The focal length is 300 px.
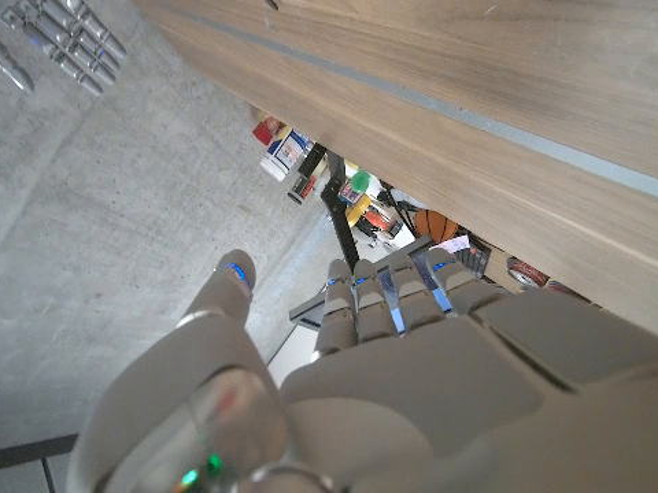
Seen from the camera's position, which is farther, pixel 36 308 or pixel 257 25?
pixel 36 308

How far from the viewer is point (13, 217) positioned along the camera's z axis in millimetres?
781

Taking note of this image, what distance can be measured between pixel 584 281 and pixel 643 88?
30.8cm

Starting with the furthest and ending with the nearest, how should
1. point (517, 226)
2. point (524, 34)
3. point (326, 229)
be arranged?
1. point (326, 229)
2. point (517, 226)
3. point (524, 34)

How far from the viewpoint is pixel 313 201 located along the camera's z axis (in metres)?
1.821

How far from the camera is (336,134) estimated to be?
606mm

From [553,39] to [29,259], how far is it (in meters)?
1.255

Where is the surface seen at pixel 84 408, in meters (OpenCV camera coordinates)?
(-1.140, 0.695, 1.284)

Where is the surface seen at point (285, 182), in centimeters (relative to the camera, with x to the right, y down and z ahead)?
(-23.0, -29.7, 155.9)

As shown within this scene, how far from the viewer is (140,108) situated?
0.910 m

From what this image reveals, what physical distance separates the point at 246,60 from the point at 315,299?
1.588ft

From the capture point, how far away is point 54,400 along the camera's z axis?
3.764 ft

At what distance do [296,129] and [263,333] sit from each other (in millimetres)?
1698

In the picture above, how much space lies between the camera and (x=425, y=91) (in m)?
0.326

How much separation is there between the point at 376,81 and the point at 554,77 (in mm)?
187

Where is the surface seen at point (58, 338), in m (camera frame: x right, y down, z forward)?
(-1.020, 0.320, 1.040)

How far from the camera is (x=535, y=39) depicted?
214 mm

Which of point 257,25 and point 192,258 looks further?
point 192,258

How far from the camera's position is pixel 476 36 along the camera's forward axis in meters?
0.238

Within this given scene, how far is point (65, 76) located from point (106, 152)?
0.201m

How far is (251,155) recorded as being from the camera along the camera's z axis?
132.2 centimetres

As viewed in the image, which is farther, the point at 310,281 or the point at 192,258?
the point at 310,281

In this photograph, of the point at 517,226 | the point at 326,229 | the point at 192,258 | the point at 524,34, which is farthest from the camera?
the point at 326,229
